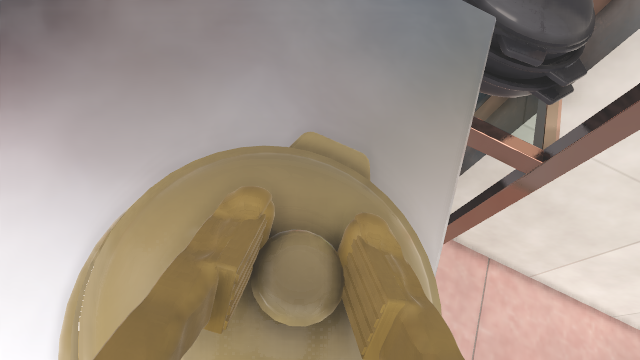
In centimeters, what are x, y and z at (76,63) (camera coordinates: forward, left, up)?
(26.9, 16.8, 8.0)

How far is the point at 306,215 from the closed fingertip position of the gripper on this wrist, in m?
0.019

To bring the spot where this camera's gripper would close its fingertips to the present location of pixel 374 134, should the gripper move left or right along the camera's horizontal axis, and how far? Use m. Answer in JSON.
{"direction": "right", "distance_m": 0.048}

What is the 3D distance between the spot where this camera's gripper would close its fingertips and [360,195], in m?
0.048

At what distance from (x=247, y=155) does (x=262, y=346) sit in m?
0.085

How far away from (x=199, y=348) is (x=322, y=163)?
96 millimetres

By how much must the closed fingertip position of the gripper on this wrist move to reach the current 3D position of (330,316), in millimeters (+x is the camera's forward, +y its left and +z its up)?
(2, -9, -28)

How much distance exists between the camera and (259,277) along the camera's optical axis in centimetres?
11.9

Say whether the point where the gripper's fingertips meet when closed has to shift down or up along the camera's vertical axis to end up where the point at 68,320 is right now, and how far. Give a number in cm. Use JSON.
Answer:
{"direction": "down", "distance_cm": 3.8}

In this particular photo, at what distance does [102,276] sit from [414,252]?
0.127 meters

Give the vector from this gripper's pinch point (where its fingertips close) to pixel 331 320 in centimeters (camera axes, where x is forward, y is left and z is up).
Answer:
(0.2, -1.0, -2.9)

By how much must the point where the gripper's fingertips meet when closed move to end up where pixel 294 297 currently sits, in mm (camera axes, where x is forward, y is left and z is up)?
(-14, 2, -16)

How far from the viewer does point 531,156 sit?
0.573m

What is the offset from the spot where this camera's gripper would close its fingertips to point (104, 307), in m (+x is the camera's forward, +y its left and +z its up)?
(0.003, 0.070, -0.025)

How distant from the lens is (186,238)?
0.464ft

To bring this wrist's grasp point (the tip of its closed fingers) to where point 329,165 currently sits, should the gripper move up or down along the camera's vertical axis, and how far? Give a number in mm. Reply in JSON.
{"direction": "up", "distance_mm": 27}

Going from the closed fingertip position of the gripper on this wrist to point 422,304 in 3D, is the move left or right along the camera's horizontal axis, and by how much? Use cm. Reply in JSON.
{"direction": "right", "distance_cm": 3.3}

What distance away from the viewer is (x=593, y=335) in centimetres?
120.7

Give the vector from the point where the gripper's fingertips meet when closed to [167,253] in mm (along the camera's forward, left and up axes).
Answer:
(5, 49, -6)

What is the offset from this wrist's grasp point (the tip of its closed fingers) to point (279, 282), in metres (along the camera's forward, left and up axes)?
(-0.013, 0.007, -0.012)
